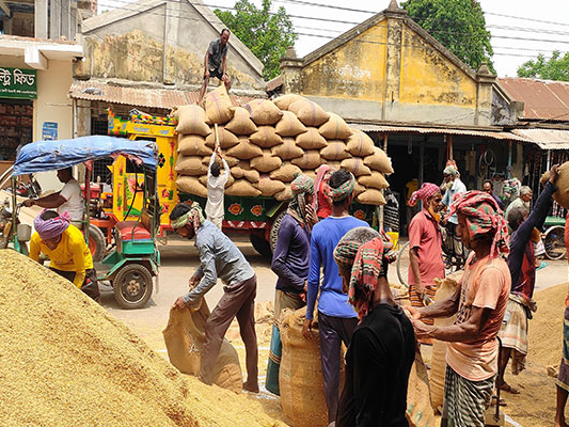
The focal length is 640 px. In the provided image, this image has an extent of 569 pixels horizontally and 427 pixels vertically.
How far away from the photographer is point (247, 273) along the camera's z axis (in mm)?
5052

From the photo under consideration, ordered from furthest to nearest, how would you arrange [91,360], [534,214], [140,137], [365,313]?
[140,137] > [534,214] > [91,360] > [365,313]

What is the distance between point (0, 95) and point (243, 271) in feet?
45.0

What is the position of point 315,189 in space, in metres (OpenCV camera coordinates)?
(0.25, -0.19, 5.13)

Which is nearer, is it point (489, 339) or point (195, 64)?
point (489, 339)

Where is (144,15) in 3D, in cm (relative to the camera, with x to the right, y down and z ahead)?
(-378, -535, 1726)

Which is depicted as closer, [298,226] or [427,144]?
[298,226]

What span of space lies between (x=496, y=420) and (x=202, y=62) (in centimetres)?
1502

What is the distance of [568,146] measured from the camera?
16.9m

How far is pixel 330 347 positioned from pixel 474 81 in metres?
16.4

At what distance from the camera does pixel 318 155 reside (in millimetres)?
11600

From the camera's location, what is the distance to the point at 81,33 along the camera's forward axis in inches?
641

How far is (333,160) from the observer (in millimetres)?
11763

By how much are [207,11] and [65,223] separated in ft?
45.7

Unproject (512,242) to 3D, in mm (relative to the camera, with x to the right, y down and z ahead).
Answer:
(1787, 230, 4986)

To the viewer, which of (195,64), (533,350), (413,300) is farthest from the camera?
(195,64)

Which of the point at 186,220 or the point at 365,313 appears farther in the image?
the point at 186,220

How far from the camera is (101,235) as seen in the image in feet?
28.9

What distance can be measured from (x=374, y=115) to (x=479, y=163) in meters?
3.44

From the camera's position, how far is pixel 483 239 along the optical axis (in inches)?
130

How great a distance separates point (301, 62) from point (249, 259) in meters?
6.61

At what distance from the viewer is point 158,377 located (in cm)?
379

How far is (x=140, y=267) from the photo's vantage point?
826cm
